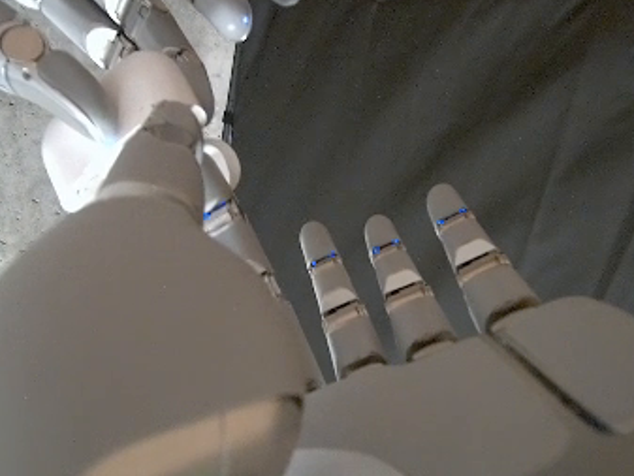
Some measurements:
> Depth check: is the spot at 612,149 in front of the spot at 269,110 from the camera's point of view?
yes
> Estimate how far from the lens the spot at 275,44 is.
around 753 mm
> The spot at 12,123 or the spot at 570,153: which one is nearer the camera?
the spot at 570,153
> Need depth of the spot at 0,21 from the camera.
around 136 mm
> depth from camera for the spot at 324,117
around 684 mm
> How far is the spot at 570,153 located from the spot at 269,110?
around 510 mm
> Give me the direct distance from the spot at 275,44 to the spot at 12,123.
around 440 mm
